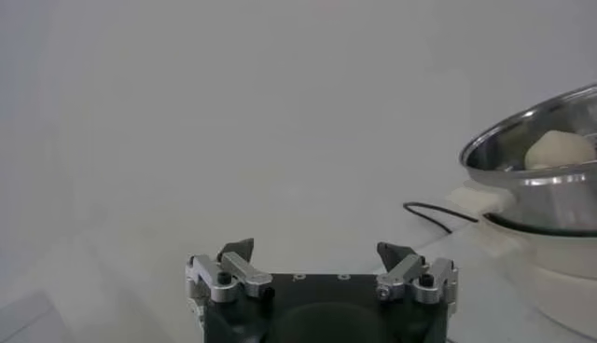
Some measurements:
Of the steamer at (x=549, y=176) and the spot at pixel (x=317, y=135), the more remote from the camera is the spot at pixel (x=317, y=135).
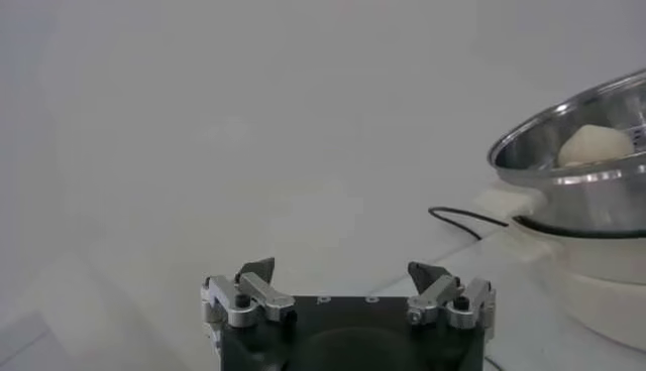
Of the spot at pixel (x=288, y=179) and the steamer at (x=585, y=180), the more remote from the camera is the spot at pixel (x=288, y=179).
